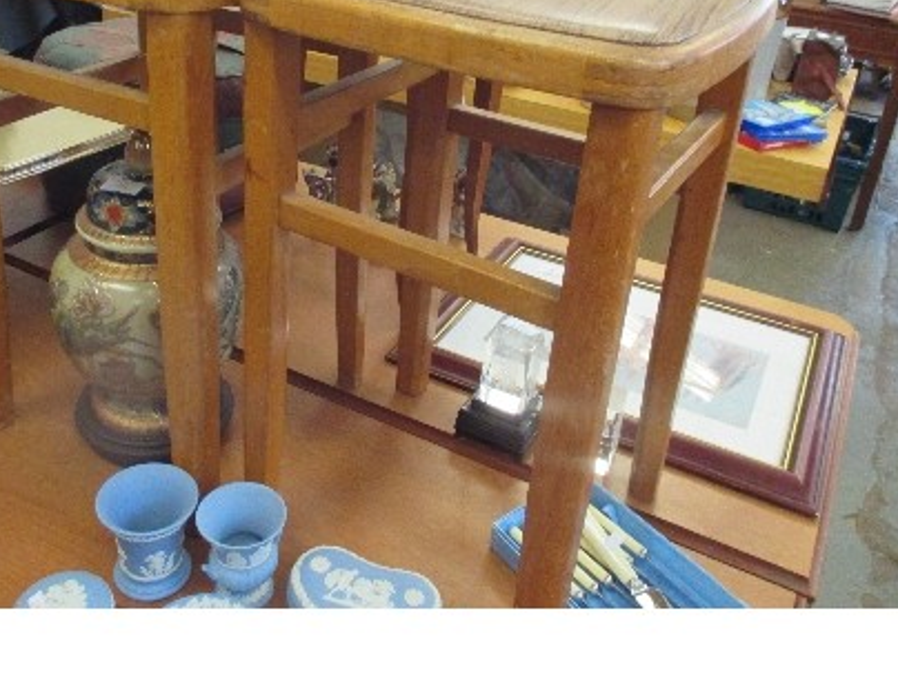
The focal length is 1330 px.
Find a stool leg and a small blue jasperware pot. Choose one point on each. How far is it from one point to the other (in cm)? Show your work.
Stool leg: pixel (587, 340), depth ≈ 94.1 cm
Small blue jasperware pot: pixel (150, 527), depth ≈ 115.1 cm
Gap across the image ≈ 38.8 cm
Depth gap = 115.1 − 94.1 = 21.0 cm
Straight-line distance = √(gap across the image² + depth gap²) = √(38.8² + 21.0²) = 44.1 cm
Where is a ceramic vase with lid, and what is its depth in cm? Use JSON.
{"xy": [130, 309], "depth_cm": 120.9}
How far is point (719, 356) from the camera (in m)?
1.478
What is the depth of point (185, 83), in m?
1.042
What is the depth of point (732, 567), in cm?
120.3
